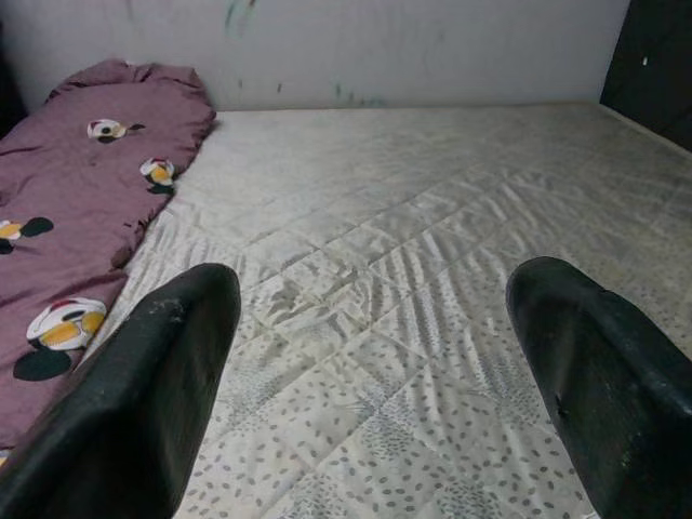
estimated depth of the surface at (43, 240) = 72 cm
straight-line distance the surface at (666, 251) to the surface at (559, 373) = 80 cm
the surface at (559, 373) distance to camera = 8 cm
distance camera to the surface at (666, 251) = 72 cm
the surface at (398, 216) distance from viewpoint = 81 cm
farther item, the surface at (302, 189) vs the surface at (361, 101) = The surface at (361, 101)
